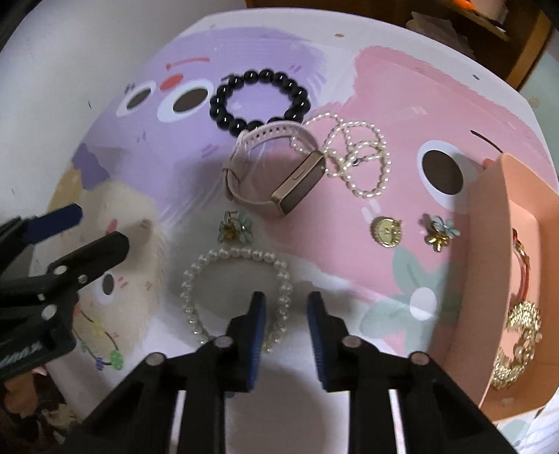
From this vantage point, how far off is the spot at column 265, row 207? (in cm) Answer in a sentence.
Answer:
The spot at column 265, row 207 sits 14.9 cm from the camera.
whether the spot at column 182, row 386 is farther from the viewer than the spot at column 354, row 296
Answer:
No
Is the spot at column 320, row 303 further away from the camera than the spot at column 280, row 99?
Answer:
No
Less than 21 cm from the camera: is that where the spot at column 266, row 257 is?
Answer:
Yes
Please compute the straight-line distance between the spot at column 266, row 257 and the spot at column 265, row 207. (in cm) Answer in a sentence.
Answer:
The vector from the spot at column 266, row 257 to the spot at column 265, row 207 has a length of 3.3 cm.
